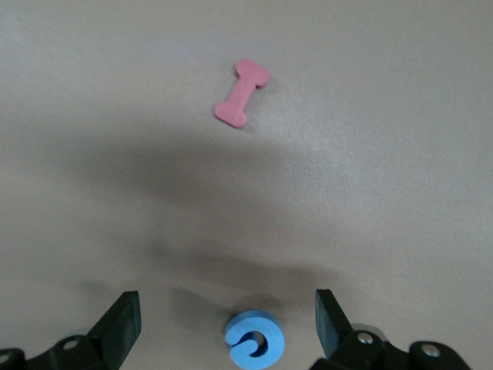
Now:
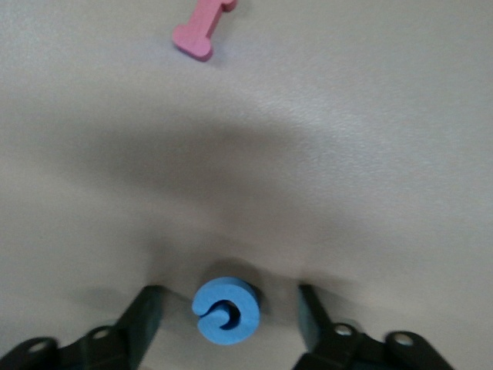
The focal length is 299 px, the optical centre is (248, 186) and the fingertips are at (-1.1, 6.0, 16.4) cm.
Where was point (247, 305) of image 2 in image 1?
[273, 334]
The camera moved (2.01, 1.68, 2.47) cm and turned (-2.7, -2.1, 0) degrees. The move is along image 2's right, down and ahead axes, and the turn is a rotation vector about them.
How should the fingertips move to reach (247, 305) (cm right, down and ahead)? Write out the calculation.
In image 1: (273, 334)
Lens distortion: small
Without the rotation = (273, 334) rotated by (2.7, 2.1, 0) degrees = (283, 317)
Shift in x = 283 − 247 = 36 px
Pixels from centre = 283 − 248 = 35 px
Depth = (focal length × move right − pixels from centre × move ahead) ÷ shift = (299 × 2.01 − 35 × 2.47) ÷ 36 = (600.99 − 86.45) ÷ 36 = 514.54 ÷ 36 = 14.3 cm
Right of the camera = (x − centre x) × depth ÷ focal length = (247 − 248) × 14.3 ÷ 299 = 0.0 cm
Down from the camera = (y − centre y) × depth ÷ focal length = (305 − 186) × 14.3 ÷ 299 = 5.7 cm
From the fingertips = (right, down, depth) − fingertips = (0.0, 5.7, 14.3) − (-1.1, 6.0, 16.4) = (1.1, -0.3, -2.1) cm
Between the fingers? yes
